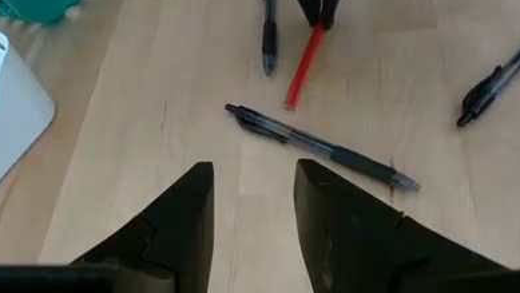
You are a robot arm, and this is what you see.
How much distance separates the camera from the black pen at (485,91)? I need it in cm. No need to be exact. Write numbers in words.
Twenty-eight centimetres.
In this picture, the black pen at (485,91) is left of the gripper or right?
Right.
